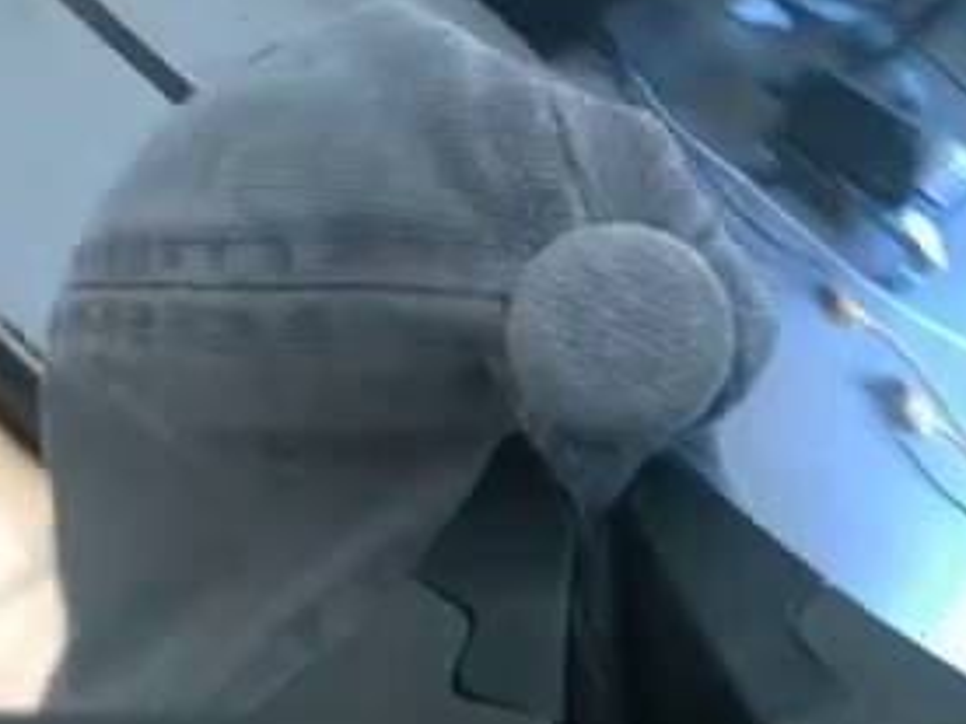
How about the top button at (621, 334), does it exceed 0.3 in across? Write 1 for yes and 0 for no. 1
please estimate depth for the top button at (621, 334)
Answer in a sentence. That's 3.7 in.
